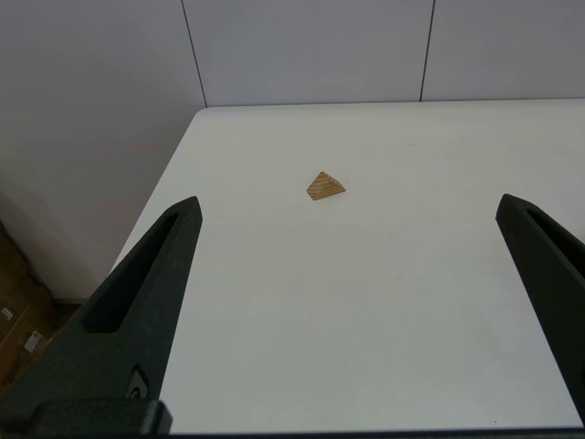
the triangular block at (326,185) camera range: 53 centimetres.
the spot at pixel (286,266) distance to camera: 43 centimetres.
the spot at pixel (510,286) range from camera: 38 centimetres.
